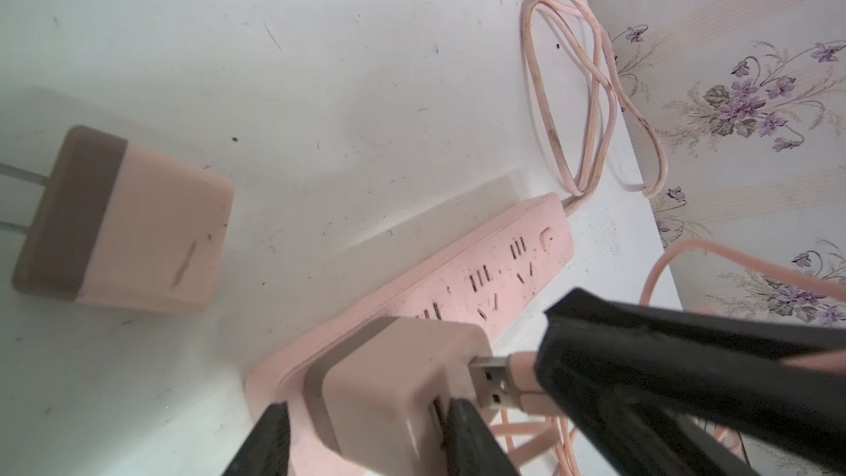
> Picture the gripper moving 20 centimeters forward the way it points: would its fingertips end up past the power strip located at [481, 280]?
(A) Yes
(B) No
A
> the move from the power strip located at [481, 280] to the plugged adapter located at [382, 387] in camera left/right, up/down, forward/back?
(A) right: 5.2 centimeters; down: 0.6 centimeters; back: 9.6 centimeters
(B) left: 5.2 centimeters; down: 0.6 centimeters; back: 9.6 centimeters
B
